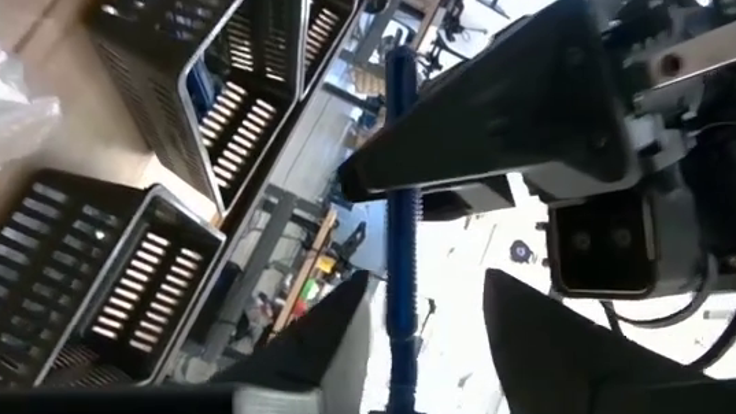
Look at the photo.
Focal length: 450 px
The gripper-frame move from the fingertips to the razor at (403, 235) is 0.8 cm left, 0.9 cm up and 1.7 cm forward.
